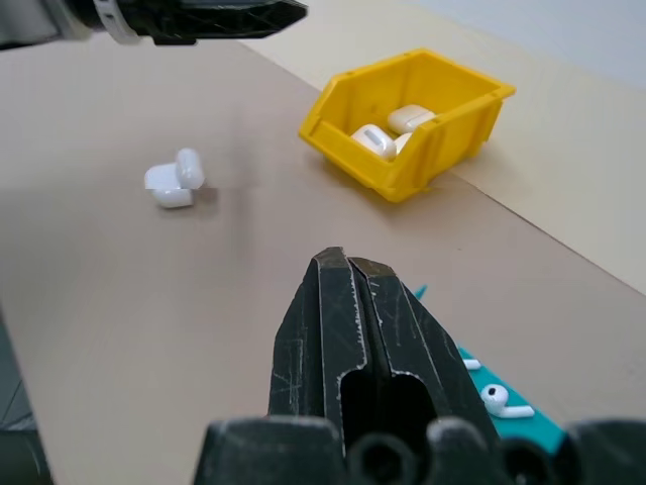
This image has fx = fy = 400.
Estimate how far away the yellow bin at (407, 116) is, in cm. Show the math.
Actual span ≈ 15.0 cm
Edges: (340, 74), (470, 156)
Span in the image = √((470 − 340)² + (156 − 74)²) = 154 px
Distance = focal length × actual span ÷ span in the image = 400 × 15.0 ÷ 154 = 39.0 cm
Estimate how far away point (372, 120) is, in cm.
41.7
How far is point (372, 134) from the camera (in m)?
0.378
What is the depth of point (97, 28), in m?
0.263
